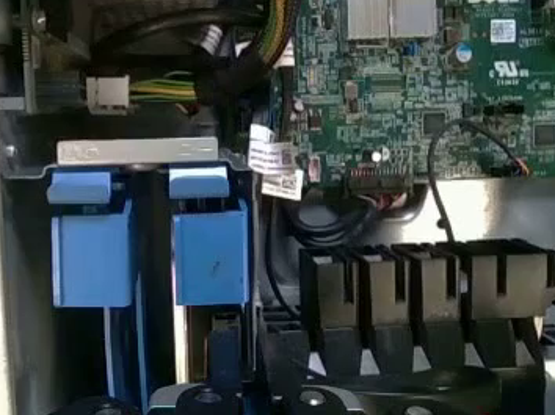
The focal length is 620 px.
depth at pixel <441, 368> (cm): 24.8
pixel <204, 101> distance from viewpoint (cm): 24.0
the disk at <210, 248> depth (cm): 17.4
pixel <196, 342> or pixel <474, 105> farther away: pixel <474, 105>
